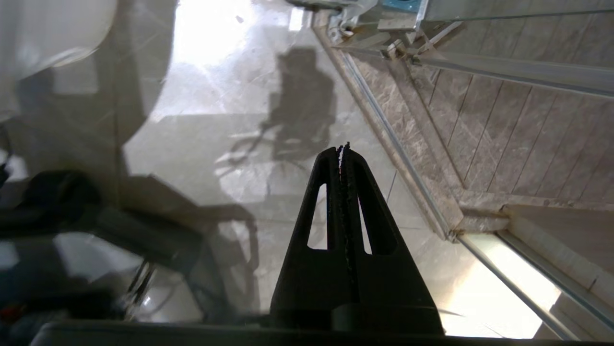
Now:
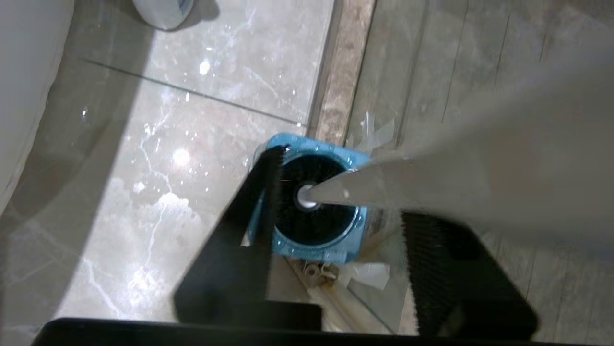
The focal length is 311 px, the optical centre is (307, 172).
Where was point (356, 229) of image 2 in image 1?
out of view
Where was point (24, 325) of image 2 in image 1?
[150, 80]
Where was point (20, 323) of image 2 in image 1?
[147, 79]
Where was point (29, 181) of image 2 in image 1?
out of view
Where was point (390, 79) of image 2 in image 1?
out of view
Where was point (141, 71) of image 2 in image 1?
out of view
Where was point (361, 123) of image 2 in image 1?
out of view
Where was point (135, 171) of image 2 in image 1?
out of view
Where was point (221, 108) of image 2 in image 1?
out of view
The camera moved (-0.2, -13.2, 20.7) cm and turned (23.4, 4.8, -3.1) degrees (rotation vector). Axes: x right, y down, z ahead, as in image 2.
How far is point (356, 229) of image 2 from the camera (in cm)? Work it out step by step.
In image 1: out of view, so can't triangulate
Estimated depth ≈ 27.7 cm
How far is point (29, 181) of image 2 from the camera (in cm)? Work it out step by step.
In image 1: out of view, so can't triangulate
Estimated depth ≈ 36.1 cm
